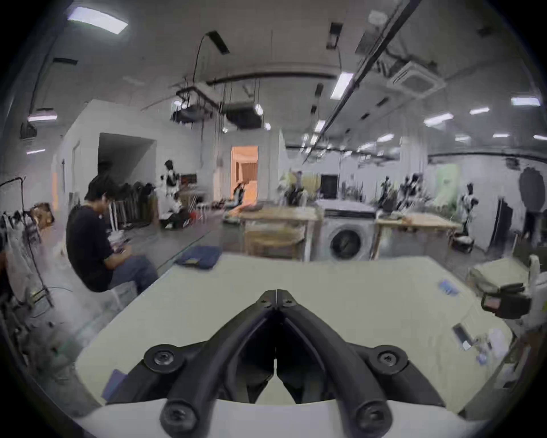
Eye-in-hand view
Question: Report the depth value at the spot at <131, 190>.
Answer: ~324.5 centimetres

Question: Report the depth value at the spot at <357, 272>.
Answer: ~92.1 centimetres

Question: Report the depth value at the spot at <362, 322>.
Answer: ~53.4 centimetres

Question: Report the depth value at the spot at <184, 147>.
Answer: ~490.4 centimetres

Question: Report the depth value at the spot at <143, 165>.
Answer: ~372.5 centimetres

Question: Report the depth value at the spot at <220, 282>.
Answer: ~78.1 centimetres

